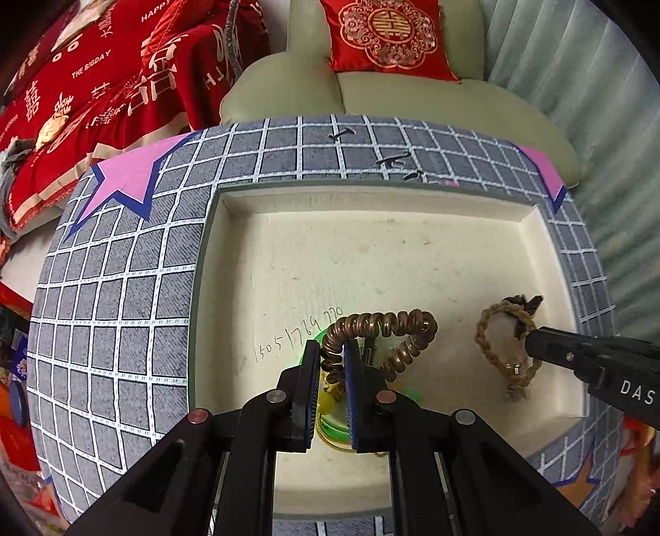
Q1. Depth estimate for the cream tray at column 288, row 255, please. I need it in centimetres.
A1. 17.6 centimetres, roughly.

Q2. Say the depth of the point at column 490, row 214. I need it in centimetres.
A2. About 19.8 centimetres.

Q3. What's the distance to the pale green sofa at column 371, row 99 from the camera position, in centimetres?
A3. I'd estimate 45.9 centimetres.

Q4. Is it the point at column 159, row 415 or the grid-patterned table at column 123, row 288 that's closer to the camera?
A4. Looks like the point at column 159, row 415.

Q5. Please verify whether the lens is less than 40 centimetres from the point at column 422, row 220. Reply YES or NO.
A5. YES

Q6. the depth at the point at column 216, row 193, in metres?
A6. The camera is 0.159 metres from the point at column 216, row 193.

